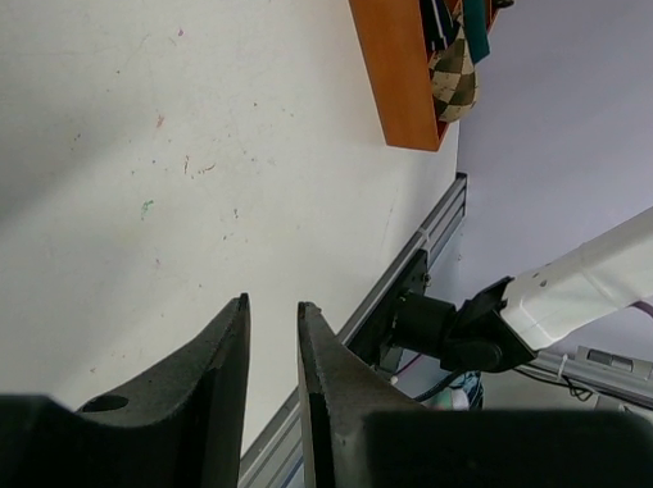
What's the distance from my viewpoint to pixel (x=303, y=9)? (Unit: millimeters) 307
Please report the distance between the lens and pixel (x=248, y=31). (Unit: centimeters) 26.7
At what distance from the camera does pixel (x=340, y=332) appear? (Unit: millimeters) 472
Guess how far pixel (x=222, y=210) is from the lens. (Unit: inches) 11.0
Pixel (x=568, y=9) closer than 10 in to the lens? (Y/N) N
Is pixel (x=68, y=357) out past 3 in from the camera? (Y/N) Y
